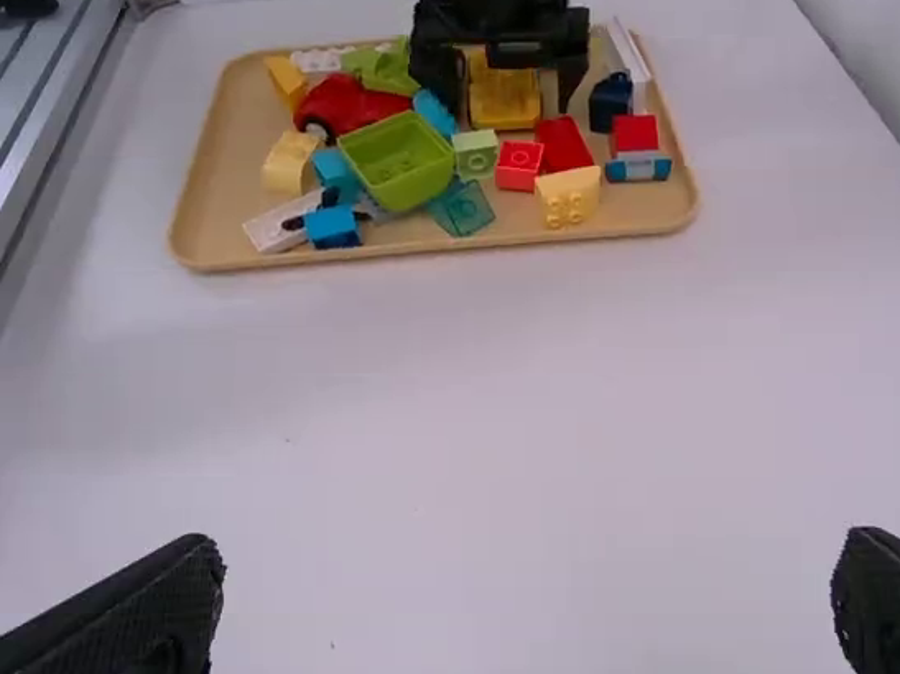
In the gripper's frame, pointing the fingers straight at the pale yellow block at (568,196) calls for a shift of 25 mm right and 37 mm down.
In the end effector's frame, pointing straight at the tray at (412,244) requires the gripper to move down.
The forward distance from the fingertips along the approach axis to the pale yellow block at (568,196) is 369 mm.
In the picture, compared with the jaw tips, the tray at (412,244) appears higher.
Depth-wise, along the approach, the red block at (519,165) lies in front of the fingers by 405 mm.
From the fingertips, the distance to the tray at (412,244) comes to 369 mm.
